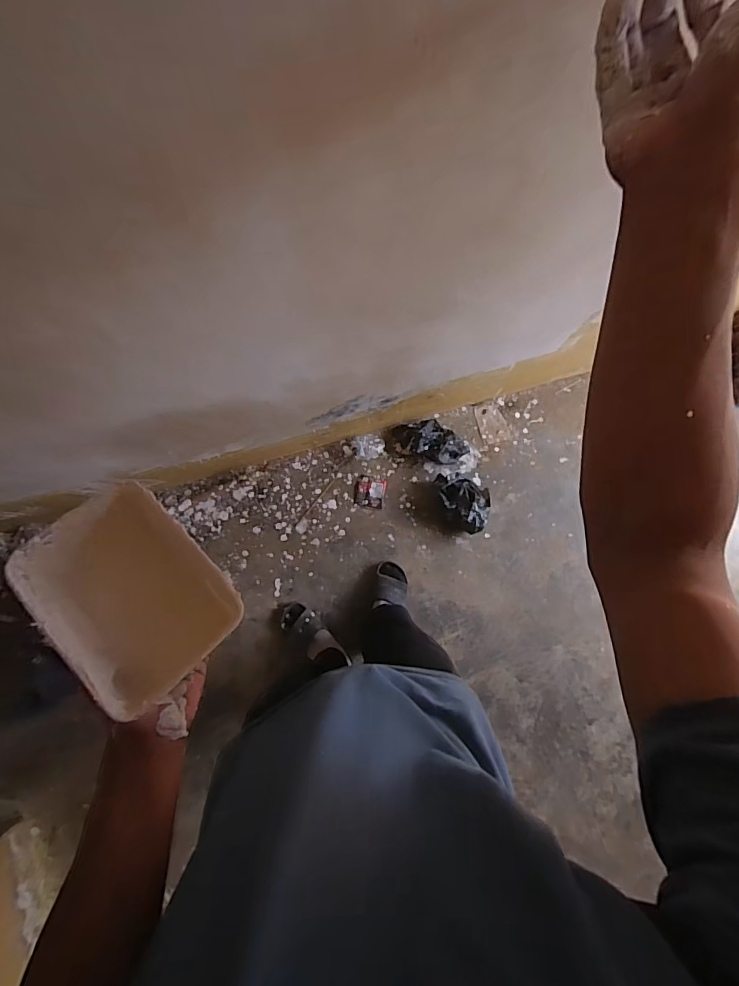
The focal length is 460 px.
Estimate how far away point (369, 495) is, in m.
1.409
